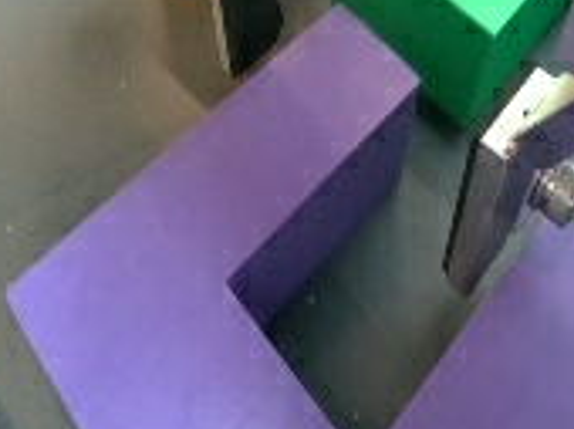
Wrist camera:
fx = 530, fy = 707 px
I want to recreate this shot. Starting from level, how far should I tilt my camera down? 55 degrees.
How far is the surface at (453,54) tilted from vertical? 1 degree.
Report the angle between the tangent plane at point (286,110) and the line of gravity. 89 degrees.
